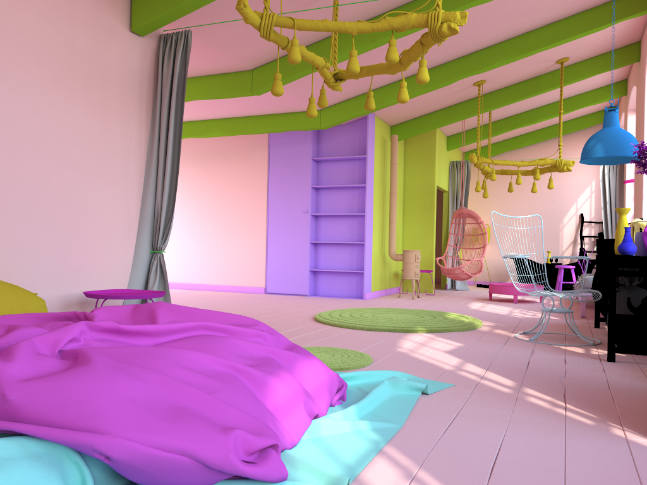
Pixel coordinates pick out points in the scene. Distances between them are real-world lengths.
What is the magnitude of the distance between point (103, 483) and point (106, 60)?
3816mm

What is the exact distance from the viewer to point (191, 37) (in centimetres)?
505

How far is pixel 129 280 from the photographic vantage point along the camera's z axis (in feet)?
16.1

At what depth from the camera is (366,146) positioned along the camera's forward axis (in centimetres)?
909

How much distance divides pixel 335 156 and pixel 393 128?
1377 mm

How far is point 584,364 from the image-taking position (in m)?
4.14

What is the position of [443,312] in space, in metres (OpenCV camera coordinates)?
(1.51, 0.79, 7.01)

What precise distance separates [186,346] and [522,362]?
2.72m

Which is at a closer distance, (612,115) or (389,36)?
(612,115)

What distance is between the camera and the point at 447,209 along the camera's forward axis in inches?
476

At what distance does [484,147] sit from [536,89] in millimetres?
4274

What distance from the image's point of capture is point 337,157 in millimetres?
9296

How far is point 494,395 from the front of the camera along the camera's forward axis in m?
3.21

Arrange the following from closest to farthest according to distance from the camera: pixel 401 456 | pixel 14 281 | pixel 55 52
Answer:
pixel 401 456 → pixel 14 281 → pixel 55 52

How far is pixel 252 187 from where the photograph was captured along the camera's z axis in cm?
993

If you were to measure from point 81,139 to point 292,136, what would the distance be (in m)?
5.49

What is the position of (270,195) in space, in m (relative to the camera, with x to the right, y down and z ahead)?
(-0.93, -0.93, 9.76)

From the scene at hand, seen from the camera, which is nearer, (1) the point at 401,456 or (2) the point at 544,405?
(1) the point at 401,456

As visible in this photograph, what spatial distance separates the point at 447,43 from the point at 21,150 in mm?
5299

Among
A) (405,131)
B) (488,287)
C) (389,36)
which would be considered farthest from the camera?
(488,287)

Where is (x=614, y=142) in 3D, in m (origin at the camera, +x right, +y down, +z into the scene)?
(2.60, -0.95, 5.01)

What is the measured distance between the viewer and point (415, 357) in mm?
4298

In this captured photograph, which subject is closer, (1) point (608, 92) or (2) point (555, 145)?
(1) point (608, 92)
